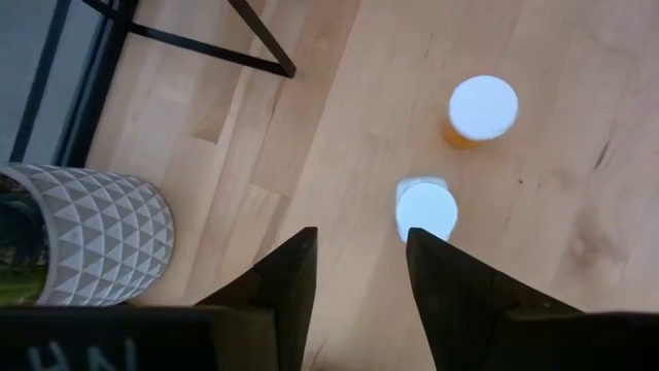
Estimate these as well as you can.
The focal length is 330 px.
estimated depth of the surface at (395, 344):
28.3 cm.
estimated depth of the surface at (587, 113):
27.9 cm.
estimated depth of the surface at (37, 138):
35.3 cm.
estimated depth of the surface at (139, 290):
31.4 cm.
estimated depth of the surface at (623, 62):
27.8 cm.
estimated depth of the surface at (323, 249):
30.2 cm.
